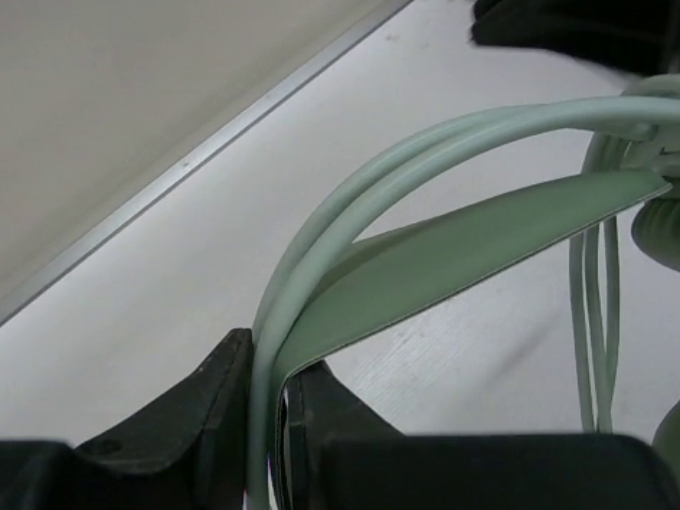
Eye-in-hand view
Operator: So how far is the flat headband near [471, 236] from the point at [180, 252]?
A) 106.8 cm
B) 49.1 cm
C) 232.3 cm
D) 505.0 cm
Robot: B)
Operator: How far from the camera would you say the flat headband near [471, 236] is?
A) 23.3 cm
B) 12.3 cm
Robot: B)
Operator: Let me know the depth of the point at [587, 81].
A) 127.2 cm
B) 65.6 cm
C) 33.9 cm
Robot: B)
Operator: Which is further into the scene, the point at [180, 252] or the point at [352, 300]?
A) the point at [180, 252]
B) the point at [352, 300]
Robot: A)
